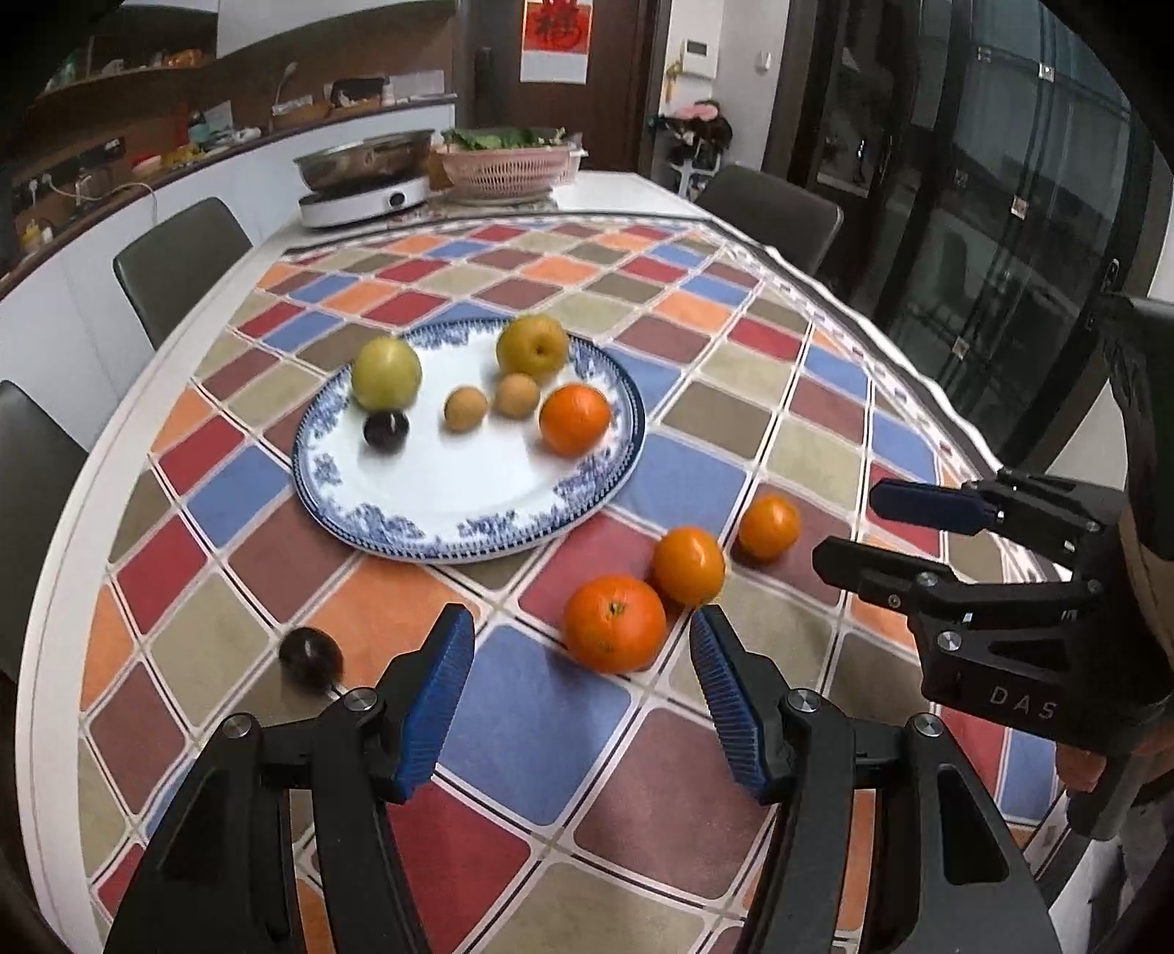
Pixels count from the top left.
Does the large orange located at 613,621 have a width smaller than 0.03 metres?
1: Yes 2: No
-> 2
How should the large orange located at 613,621 be displaced, using the camera's left/right, up/down and forward/back directions, so that it sits where the plate located at 454,498 is?
1: right by 0.079 metres, up by 0.046 metres and forward by 0.068 metres 2: left by 0.079 metres, down by 0.046 metres and forward by 0.068 metres 3: left by 0.079 metres, up by 0.046 metres and forward by 0.068 metres 4: right by 0.079 metres, down by 0.046 metres and forward by 0.068 metres
-> 3
